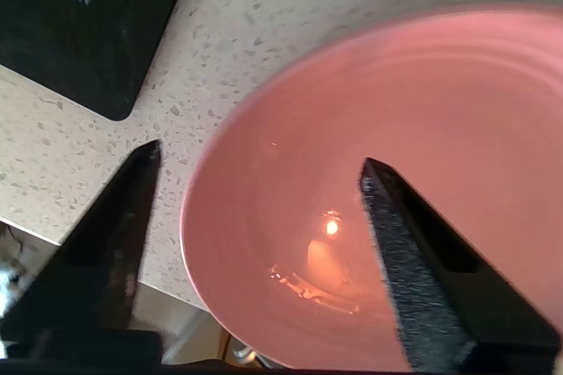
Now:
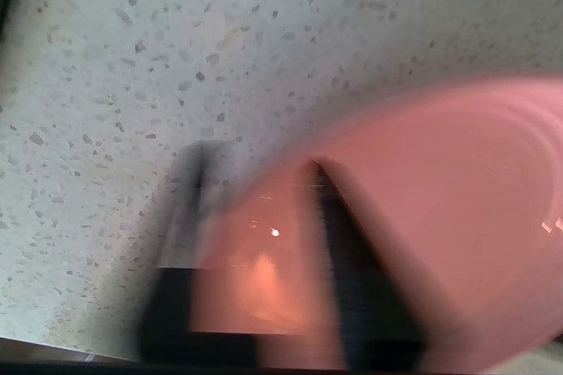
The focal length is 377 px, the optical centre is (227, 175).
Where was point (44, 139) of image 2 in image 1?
[180, 111]
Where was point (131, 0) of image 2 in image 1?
[256, 6]
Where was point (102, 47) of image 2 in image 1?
[231, 41]
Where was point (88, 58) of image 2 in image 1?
[220, 49]
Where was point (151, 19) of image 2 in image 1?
[269, 19]
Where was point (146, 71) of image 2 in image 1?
[261, 60]
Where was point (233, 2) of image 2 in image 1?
[334, 5]
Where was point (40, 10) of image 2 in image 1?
[191, 14]
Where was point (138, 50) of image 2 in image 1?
[257, 43]
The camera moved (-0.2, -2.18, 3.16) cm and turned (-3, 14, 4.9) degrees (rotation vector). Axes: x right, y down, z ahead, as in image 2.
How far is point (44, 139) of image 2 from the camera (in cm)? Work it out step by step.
Same point in image 1: (180, 111)
Lens distortion: small
Corrected for the turn = (180, 111) rotated by (3, -14, -4.9) degrees = (74, 94)
Parallax in y = 94 - 139 = -45 px
Pixels from centre = 94 - 175 = -81 px
Depth = (focal length × move down - pixels from centre × move ahead) / parallax = (377 × (-2.18) - (-81) × 3.16) / (-45) = (-821.86 - (-255.96)) / (-45) = -565.9 / (-45) = 12.6 cm
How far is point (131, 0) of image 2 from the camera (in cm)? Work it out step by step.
Same point in image 1: (256, 6)
Lens distortion: small
Corrected for the turn = (256, 6) rotated by (3, -14, -4.9) degrees = (147, -19)
Parallax in y = -19 - 0 = -19 px
Pixels from centre = -19 - 175 = -194 px
Depth = (focal length × move down - pixels from centre × move ahead) / parallax = (377 × (-2.18) - (-194) × 3.16) / (-19) = (-821.86 - (-613.04)) / (-19) = -208.82 / (-19) = 11.0 cm
